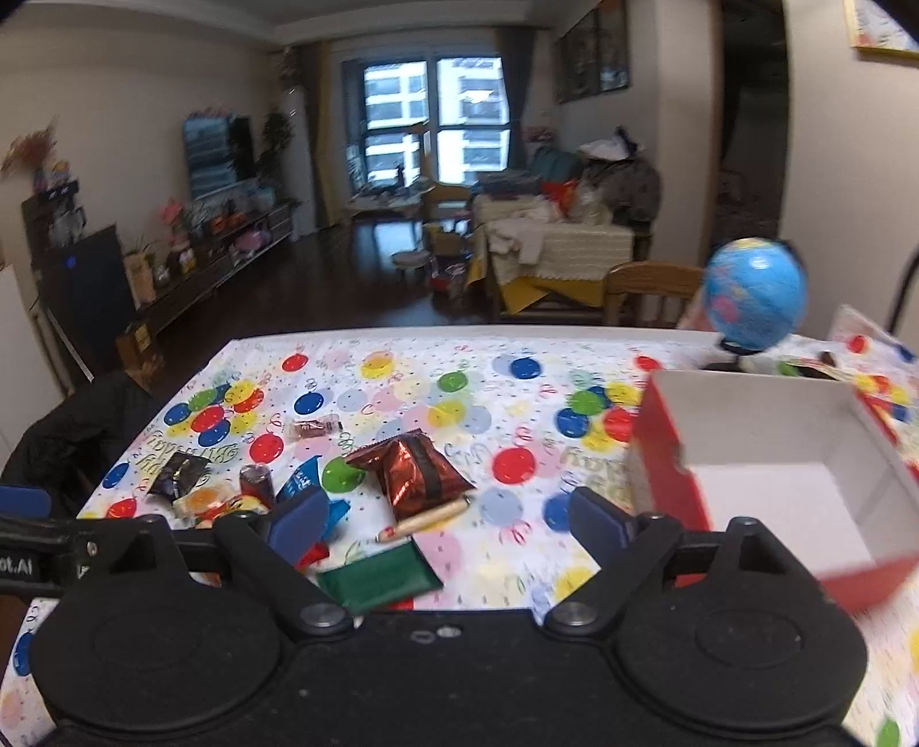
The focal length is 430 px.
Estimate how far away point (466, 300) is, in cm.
247.9
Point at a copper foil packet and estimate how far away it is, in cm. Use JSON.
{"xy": [416, 476], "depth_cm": 34.6}
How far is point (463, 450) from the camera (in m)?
0.425
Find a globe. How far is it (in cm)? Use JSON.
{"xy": [754, 281], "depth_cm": 37.2}
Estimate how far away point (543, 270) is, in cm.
195.0
